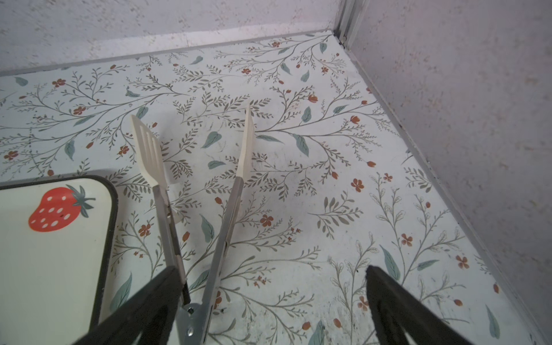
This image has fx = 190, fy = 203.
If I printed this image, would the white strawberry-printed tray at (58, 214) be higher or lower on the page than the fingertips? In the image, the white strawberry-printed tray at (58, 214) appears higher than the fingertips.
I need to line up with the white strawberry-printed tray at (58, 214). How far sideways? My estimate is 24.1 cm to the left.
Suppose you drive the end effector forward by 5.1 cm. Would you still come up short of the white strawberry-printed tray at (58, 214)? yes
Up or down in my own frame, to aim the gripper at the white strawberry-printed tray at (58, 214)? Move down.
